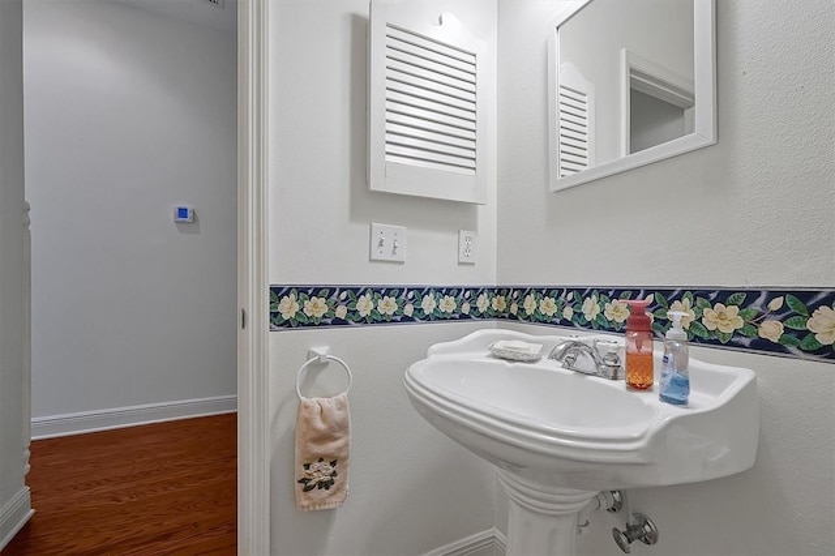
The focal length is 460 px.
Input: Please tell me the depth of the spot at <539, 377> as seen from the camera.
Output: Looks like 44.4 inches.
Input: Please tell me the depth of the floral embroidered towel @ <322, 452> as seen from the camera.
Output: Looks like 48.2 inches.
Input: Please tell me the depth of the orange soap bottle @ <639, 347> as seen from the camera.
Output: Looks like 37.5 inches.
